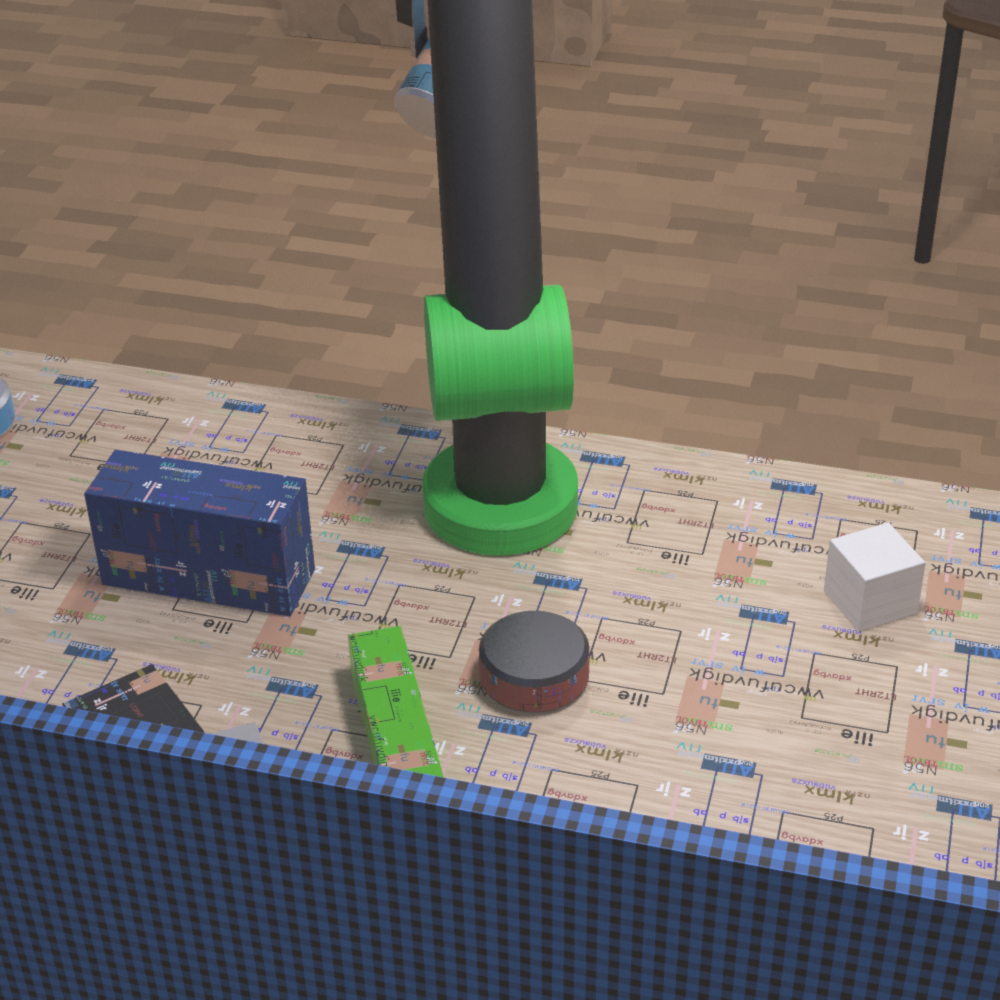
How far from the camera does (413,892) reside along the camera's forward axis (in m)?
1.051

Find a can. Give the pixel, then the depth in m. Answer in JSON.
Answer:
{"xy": [534, 661], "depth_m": 1.430}

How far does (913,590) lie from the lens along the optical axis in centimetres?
149.6

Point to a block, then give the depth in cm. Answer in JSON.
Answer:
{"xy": [874, 576], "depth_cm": 146.9}

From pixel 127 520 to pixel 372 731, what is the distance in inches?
11.34

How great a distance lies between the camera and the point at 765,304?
10.262ft

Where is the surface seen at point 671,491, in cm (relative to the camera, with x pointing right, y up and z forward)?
(14.9, 0.7, 164.4)

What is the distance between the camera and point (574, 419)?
2886mm

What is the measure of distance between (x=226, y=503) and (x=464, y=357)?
8.65 inches

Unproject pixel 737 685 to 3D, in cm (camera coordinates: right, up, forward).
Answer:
(18.3, -14.3, 145.5)

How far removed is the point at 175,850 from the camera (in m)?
1.084

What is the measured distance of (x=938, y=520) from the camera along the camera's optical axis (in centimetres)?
160.7

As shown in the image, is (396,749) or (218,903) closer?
(218,903)

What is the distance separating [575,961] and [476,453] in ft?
1.914

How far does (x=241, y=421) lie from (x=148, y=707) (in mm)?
401

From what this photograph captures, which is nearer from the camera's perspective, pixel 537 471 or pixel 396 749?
pixel 396 749

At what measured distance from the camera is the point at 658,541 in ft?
5.222

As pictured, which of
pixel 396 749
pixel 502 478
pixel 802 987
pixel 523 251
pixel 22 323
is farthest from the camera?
pixel 22 323

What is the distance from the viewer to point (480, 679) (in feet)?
4.779
